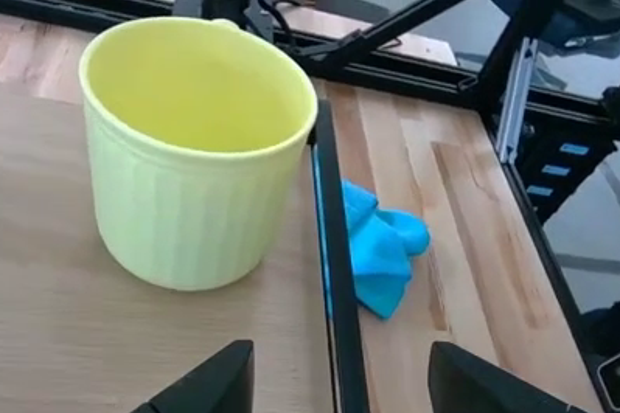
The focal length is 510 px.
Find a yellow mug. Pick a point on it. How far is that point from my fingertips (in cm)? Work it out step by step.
Where the fingertips would meet: pixel (351, 368), depth ≈ 11.0 cm
Yellow mug: pixel (199, 97), depth ≈ 22.2 cm
Forward = object depth - fingertip depth = 22.2 - 11.0 = 11.2 cm
Right of the fingertips ≈ -5.7 cm
Down from the fingertips ≈ -10.0 cm
Distance = sqrt(forward^2 + right^2 + down^2) = sqrt(11.2^2 + (-5.7)^2 + (-10.0)^2) = 16.1 cm
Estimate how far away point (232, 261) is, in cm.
21.8
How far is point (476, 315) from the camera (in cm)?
47.3
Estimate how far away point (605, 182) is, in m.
2.272
